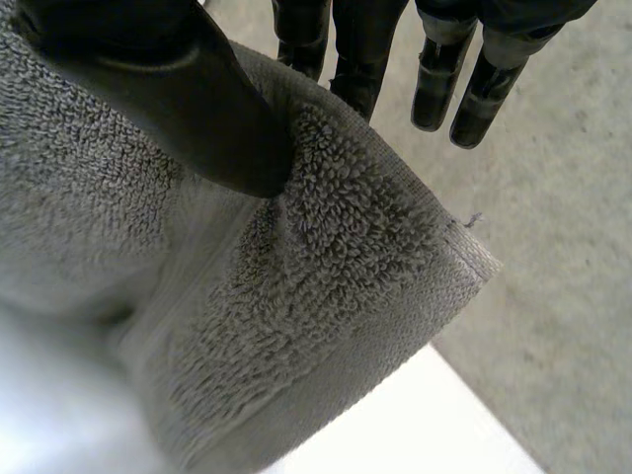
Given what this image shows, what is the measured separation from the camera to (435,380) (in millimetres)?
590

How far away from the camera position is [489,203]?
611 mm

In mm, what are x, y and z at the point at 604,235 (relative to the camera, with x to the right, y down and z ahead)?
(406, 2, 535)

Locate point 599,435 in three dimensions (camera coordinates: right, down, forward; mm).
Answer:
(408, 287, 548)

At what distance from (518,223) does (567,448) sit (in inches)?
13.35

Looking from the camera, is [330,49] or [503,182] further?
[330,49]

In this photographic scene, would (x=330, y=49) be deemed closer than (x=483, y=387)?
No

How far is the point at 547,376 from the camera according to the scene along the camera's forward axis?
57.8cm

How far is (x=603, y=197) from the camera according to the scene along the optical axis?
53.4 cm

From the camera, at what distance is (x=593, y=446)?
55.2 cm

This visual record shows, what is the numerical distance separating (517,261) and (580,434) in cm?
26.3

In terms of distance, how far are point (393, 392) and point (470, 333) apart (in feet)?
0.65

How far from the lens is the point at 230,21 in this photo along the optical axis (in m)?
0.88

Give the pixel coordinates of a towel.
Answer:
(316, 286)

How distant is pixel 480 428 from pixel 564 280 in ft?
0.82

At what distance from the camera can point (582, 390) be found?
1.824 ft

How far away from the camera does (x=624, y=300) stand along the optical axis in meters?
0.53
